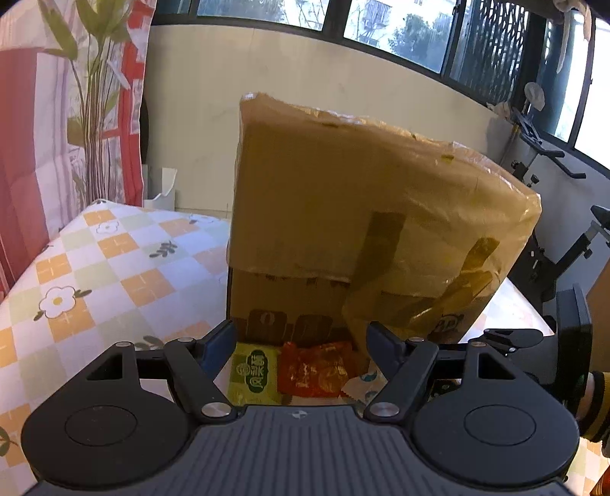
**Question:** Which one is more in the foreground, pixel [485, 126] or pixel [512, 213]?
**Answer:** Pixel [512, 213], it seems.

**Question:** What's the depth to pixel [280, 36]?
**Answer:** Roughly 1030 mm from the viewpoint.

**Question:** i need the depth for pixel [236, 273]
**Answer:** Around 231 mm.

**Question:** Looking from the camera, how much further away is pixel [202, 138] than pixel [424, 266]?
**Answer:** Pixel [202, 138] is farther by 1013 mm.

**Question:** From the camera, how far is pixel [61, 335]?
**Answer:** Approximately 217 mm.

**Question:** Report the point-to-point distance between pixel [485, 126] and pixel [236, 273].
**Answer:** About 1908 mm.

